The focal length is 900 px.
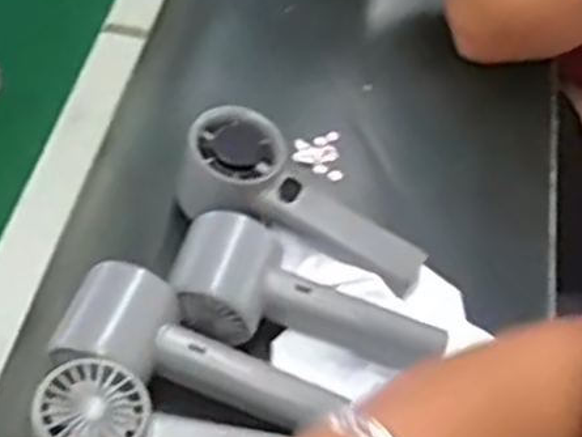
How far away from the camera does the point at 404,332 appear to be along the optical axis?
499 mm

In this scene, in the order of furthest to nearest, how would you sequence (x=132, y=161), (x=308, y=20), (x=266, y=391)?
(x=308, y=20)
(x=132, y=161)
(x=266, y=391)

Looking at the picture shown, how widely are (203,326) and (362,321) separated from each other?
89 millimetres

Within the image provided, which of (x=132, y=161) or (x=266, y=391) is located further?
(x=132, y=161)

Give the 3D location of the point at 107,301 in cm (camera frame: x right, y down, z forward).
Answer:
(-9.6, 4.4, 46.8)

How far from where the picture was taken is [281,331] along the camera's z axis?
51.6 centimetres

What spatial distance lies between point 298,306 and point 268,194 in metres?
0.077

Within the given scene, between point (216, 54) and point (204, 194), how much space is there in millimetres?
183

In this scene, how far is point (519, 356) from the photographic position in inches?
13.99

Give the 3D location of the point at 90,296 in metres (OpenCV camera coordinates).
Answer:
(-0.105, 0.041, 0.469)

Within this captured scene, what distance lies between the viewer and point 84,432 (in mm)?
413

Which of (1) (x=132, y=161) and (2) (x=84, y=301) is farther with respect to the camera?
(1) (x=132, y=161)

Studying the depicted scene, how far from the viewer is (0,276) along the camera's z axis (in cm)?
51.3

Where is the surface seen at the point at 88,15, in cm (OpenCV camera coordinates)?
(-17.5, -17.5, 78.4)

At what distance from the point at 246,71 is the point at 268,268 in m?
0.252

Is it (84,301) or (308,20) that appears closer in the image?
(84,301)

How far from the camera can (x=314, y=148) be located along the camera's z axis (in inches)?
24.35

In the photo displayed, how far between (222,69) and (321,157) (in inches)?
5.55

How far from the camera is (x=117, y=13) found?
0.680 metres

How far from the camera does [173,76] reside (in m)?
0.679

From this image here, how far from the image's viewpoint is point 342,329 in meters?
0.506

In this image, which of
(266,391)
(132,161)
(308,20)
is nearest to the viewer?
(266,391)

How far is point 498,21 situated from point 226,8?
0.210 m
